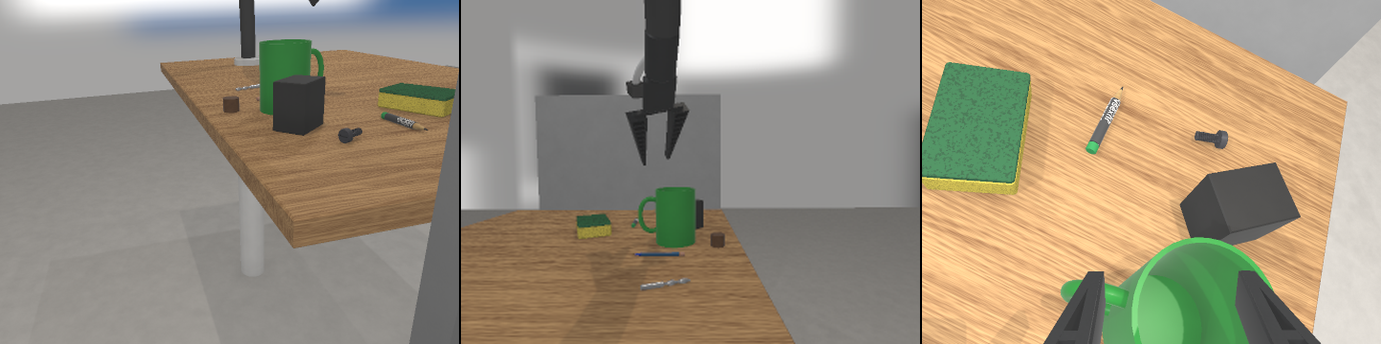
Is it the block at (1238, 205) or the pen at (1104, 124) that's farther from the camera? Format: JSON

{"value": "pen"}

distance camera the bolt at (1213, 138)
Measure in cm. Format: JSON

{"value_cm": 36.0}

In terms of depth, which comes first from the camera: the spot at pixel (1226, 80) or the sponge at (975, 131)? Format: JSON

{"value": "sponge at (975, 131)"}

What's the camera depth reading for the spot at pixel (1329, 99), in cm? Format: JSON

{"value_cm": 45.2}

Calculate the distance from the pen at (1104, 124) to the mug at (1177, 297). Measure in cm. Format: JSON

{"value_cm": 17.1}

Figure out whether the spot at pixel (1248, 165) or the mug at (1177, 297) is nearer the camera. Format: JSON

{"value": "mug at (1177, 297)"}

